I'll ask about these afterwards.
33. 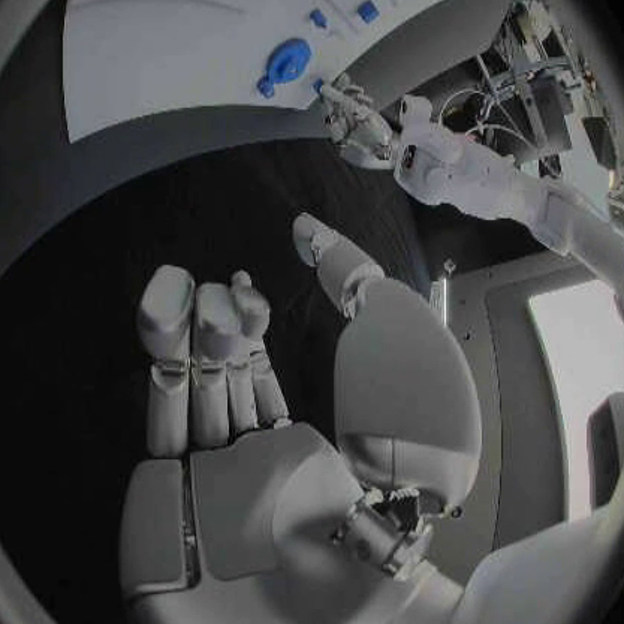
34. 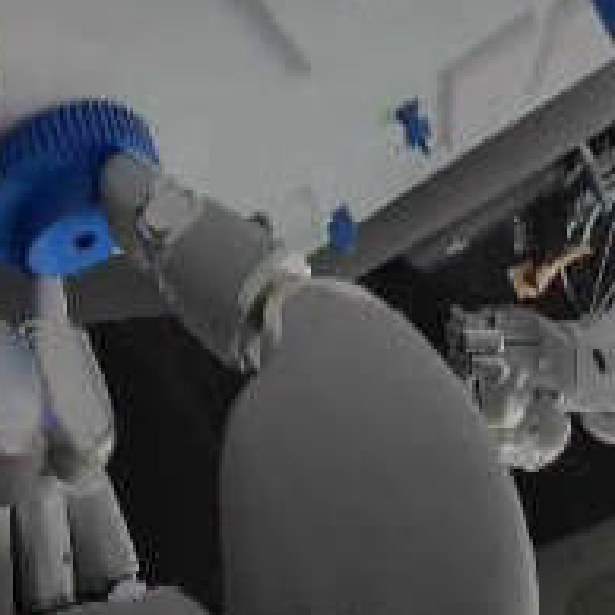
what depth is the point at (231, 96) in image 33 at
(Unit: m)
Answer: 0.193
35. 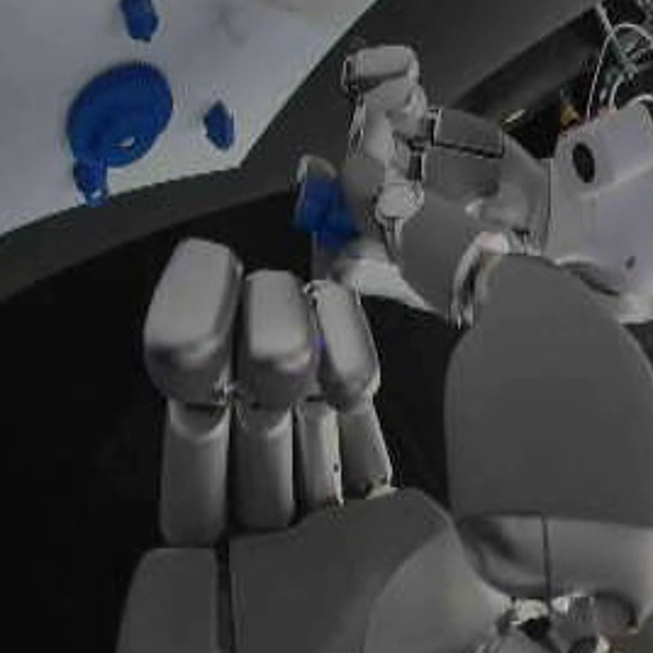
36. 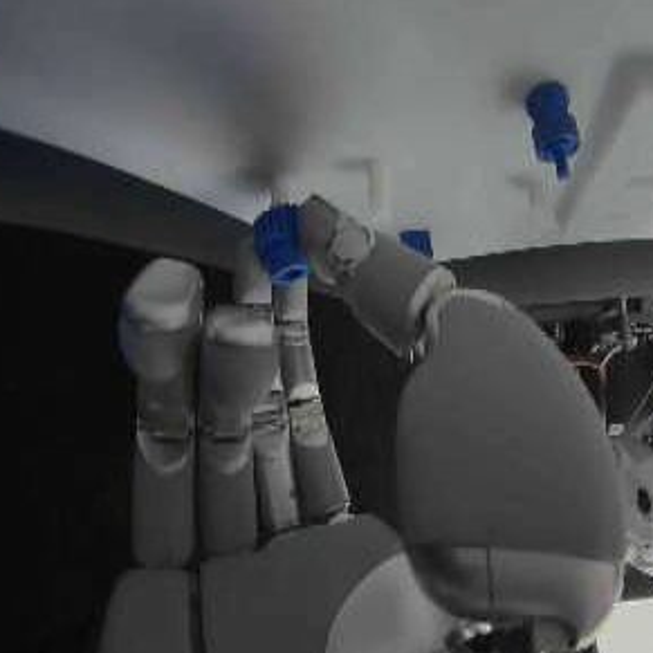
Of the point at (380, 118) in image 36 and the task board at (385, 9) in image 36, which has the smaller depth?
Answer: task board at (385, 9) in image 36
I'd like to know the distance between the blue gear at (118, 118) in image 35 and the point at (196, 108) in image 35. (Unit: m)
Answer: 0.074
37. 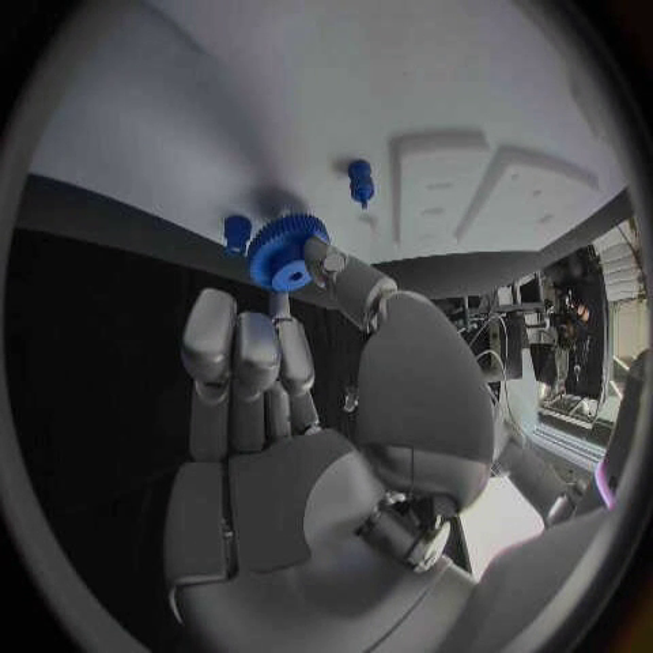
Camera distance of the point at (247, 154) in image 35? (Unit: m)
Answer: 0.328
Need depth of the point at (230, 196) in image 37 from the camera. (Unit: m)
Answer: 0.107
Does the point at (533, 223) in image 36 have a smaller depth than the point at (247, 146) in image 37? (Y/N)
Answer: N
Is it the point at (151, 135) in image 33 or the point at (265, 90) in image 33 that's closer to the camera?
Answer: point at (151, 135) in image 33
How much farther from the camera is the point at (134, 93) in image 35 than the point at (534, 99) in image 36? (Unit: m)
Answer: 0.074
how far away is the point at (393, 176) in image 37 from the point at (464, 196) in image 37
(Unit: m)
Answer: 0.056
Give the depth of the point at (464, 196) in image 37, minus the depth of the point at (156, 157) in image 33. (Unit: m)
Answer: -0.100
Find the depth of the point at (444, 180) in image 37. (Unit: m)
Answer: 0.085
